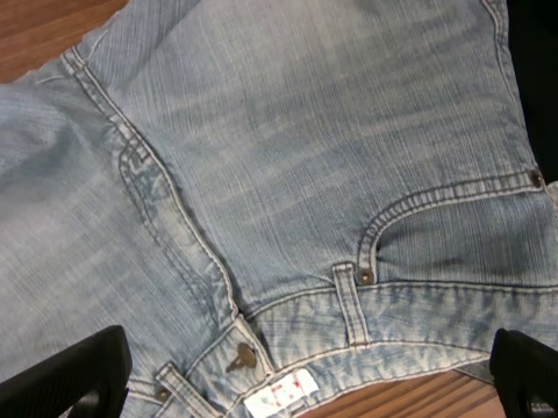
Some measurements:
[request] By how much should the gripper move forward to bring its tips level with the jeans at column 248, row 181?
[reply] 163 millimeters
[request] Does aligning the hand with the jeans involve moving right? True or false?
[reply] false
